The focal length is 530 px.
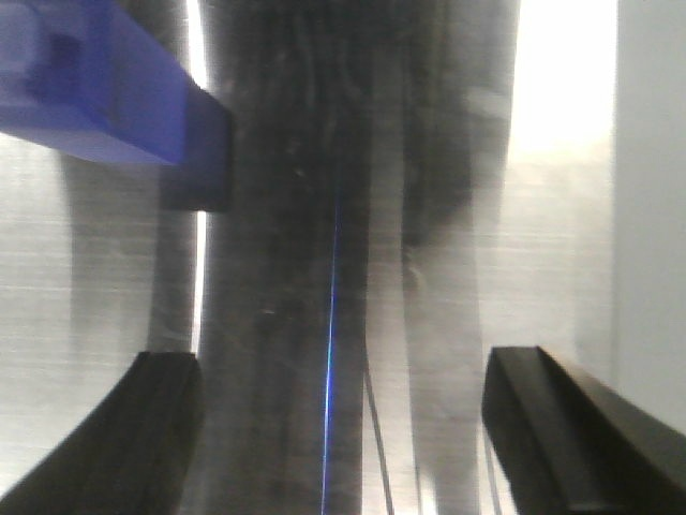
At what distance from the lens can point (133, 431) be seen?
86 mm

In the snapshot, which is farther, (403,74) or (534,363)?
(403,74)

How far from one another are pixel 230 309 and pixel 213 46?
0.388 ft

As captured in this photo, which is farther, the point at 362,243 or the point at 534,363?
the point at 362,243

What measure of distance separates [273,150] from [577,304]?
14.8 centimetres

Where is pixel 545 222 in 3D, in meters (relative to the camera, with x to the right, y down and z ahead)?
(0.088, -0.007, 0.229)

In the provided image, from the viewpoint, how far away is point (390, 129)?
0.769ft

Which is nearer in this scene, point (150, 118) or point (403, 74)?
point (150, 118)

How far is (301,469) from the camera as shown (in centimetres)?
23.4

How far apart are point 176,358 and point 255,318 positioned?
0.429 feet

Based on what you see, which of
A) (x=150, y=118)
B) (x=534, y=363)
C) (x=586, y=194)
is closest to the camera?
(x=534, y=363)

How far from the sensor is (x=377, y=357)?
0.233 m

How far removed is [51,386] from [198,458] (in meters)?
0.073

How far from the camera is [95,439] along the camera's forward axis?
0.084m

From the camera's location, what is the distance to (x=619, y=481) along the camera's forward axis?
0.248 feet

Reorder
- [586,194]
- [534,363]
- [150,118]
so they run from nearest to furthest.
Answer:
[534,363] < [150,118] < [586,194]

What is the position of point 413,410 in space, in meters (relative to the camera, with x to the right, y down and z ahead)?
(0.031, 0.074, 0.231)

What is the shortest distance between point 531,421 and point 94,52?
0.509ft

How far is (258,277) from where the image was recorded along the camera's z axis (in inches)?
9.30

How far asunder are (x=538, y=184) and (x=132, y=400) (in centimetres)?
19.0

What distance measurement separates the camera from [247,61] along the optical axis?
9.40 inches

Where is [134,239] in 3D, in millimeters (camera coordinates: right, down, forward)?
(-93, 0, 239)

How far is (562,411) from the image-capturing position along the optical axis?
0.092 meters
